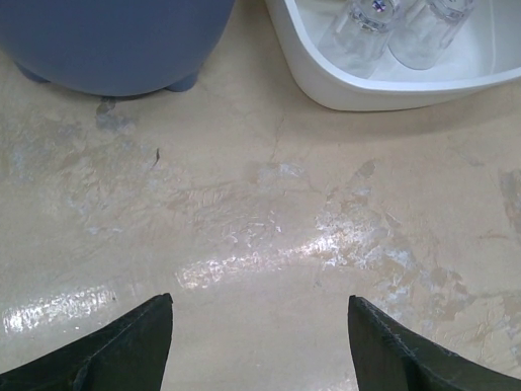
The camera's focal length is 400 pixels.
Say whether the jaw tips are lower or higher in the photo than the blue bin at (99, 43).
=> Lower
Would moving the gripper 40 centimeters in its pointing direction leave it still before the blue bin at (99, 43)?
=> No
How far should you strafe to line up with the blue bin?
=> Left: 10.5 centimeters
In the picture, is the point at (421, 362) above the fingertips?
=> No
